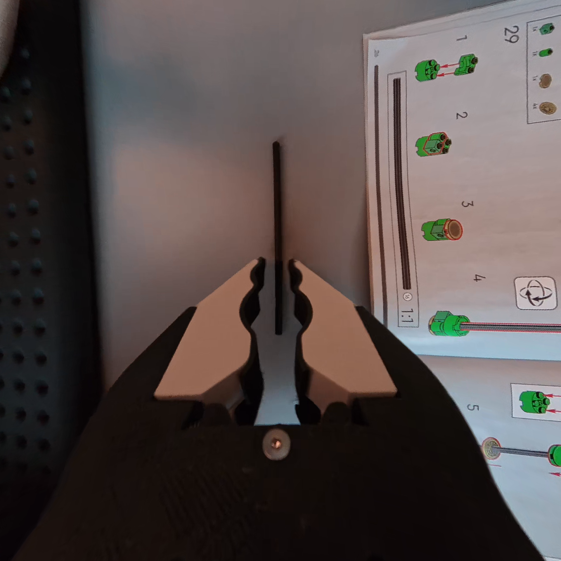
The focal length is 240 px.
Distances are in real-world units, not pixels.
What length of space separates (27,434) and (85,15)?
329mm

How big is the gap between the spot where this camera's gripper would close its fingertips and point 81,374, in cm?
17.1

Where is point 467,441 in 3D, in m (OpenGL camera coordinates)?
(0.043, -0.037, -0.054)

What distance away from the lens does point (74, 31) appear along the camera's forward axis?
17.8cm

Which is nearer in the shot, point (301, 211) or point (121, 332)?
point (301, 211)

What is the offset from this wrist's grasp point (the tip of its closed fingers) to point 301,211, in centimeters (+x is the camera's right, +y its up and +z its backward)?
(1.6, 3.2, -0.2)

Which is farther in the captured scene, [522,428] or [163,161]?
[163,161]

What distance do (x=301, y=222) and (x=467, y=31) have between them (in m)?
0.140

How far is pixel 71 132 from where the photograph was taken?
0.577 ft

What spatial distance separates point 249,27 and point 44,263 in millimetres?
221

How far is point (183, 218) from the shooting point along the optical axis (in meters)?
0.173

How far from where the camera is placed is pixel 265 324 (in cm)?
16.1

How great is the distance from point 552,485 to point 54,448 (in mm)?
314

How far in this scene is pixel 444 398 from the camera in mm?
62

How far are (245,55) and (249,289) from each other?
0.169 metres

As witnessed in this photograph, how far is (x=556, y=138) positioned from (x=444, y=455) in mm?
175

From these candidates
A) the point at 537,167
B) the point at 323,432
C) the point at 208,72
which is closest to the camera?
the point at 323,432

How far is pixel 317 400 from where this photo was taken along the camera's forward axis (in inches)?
2.85

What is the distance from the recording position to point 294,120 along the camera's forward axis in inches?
6.12

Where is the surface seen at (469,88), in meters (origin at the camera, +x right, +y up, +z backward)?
(0.107, 0.109, -0.134)

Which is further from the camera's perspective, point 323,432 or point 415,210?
point 415,210

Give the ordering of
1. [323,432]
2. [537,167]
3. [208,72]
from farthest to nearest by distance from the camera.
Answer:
[208,72]
[537,167]
[323,432]

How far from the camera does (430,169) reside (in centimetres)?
13.8

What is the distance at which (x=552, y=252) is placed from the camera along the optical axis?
0.389 ft

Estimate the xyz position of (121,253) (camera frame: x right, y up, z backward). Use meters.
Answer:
(-0.124, 0.021, -0.184)

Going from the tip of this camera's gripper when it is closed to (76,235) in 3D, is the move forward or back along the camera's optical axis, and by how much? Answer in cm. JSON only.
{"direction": "forward", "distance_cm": 2.3}

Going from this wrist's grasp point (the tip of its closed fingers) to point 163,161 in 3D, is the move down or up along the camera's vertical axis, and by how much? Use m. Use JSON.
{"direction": "up", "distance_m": 0.075}
